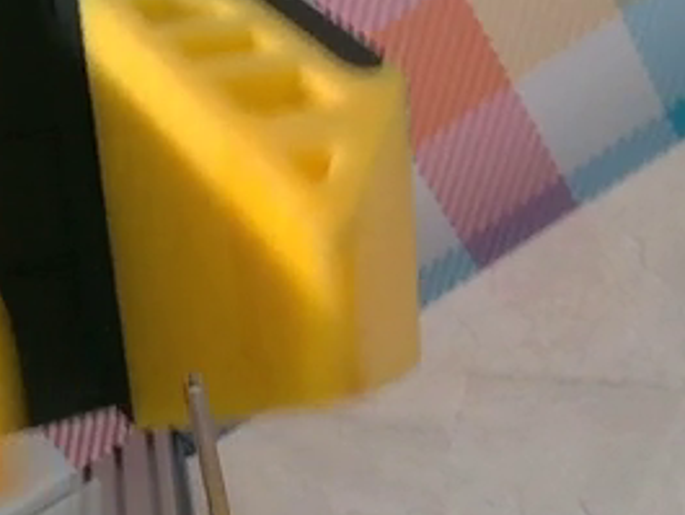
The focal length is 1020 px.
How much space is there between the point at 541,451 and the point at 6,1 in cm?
46.3

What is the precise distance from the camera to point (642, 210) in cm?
66.8

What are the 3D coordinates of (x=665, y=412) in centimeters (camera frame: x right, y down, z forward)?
(16.1, 7.8, 52.6)

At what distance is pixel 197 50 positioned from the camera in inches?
4.33

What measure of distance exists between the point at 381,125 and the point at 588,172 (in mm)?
707

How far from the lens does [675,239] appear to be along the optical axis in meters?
0.628

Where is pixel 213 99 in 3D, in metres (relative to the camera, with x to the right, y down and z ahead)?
(-0.013, -0.015, 0.098)

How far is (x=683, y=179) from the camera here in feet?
2.206

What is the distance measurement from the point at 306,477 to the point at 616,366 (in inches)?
7.80

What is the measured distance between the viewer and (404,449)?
1.994ft

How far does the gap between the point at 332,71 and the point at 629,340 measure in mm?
507

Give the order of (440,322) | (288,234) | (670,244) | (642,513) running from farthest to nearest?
(440,322), (670,244), (642,513), (288,234)

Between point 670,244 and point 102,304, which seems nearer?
point 102,304

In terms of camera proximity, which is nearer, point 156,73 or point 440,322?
point 156,73

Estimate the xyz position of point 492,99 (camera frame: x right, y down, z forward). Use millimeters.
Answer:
(104, -111, 737)

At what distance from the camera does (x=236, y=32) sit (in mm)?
114

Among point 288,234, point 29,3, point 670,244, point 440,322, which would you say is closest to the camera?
point 288,234

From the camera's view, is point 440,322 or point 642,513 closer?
point 642,513

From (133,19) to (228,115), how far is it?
0.025m

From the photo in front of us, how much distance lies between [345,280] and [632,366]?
51.0 cm

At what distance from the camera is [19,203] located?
13.6cm

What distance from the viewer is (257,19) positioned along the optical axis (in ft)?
0.384

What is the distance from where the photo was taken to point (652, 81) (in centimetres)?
76.1
